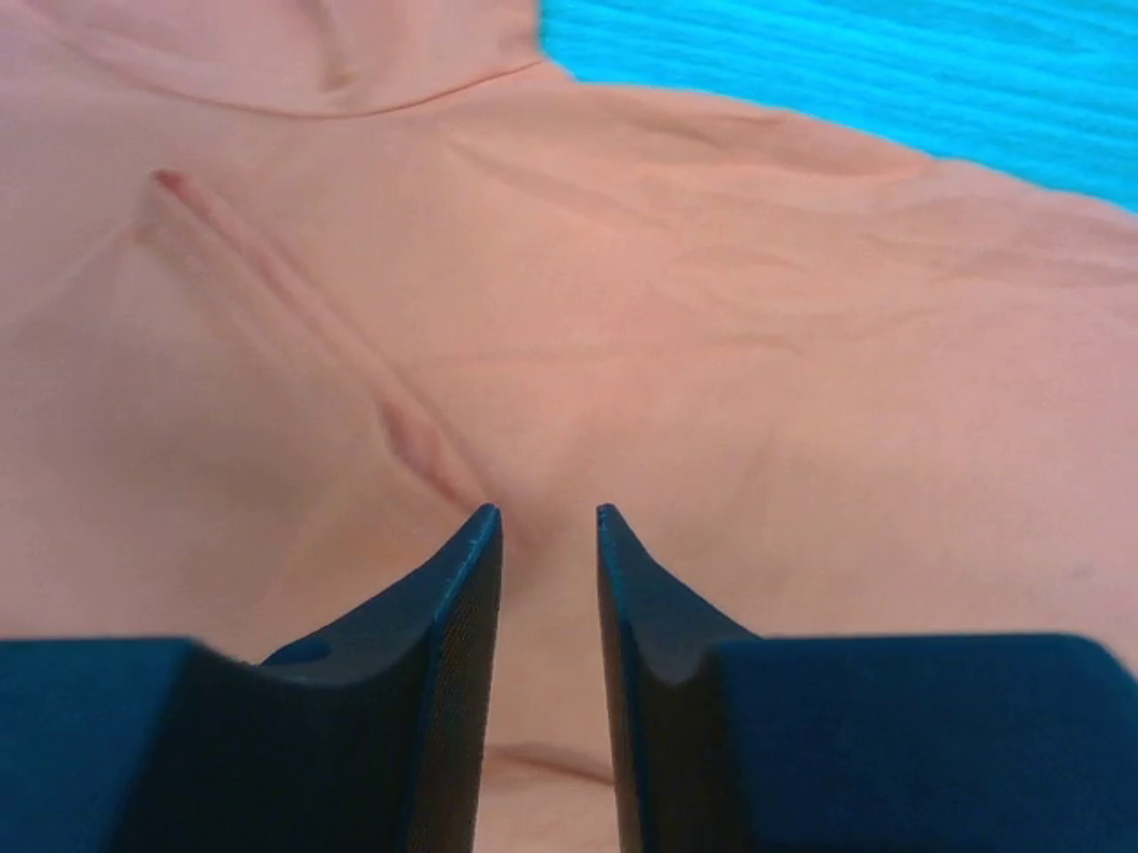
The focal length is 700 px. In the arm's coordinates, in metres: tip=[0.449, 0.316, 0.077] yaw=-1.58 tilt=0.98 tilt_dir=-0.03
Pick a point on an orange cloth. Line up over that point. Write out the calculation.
Orange cloth: at (712, 267)
Spot straight below the gripper: (545, 518)
Error right in the image ~ 0.051 m
Error up in the image ~ 0.074 m
Image right, in the arm's axes = (cos(yaw), sin(yaw)) = (cos(-1.58), sin(-1.58)) = (-0.009, -1.000)
Image up, in the arm's axes = (-sin(yaw), cos(yaw)) = (1.000, -0.009)
Move = error right * image right + error up * image up = 0.051 * (-0.009, -1.000) + 0.074 * (1.000, -0.009) = (0.074, -0.052) m
Goal = tip + move = (0.449, 0.316) + (0.074, -0.052) = (0.523, 0.264) m
Distance to move = sqrt(0.074**2 + (-0.052)**2) = 0.090 m
Already lined up (within 0.02 m)? 0.090 >= 0.02, so no
